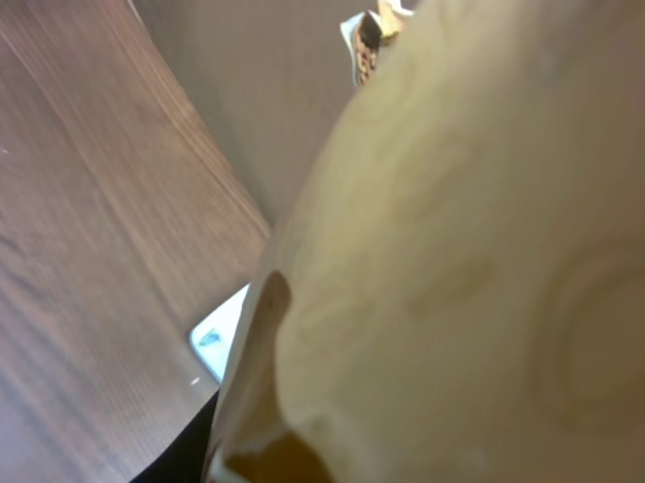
What depth would a depth sensor at the camera report for the surface at (x=331, y=91)? Answer in a sentence.
=> I'd estimate 434 mm.
From the camera, how far is the surface at (x=261, y=205)? Answer in a sentence.
=> The camera is 534 mm from the surface at (x=261, y=205).
How far from the camera would you say the surface at (x=32, y=230) is? Tell me briefly.
=> 368 mm, roughly.
Work out how far the surface at (x=96, y=436) is from the camera's viewpoint. Tell me briefly.
=> 325 mm or so.
In terms of distance to the camera, which is greater: the surface at (x=238, y=23) or the surface at (x=74, y=254)? Answer in a sentence.
=> That would be the surface at (x=238, y=23).
Is the surface at (x=32, y=73) less than 1000 mm from the camera?
=> yes
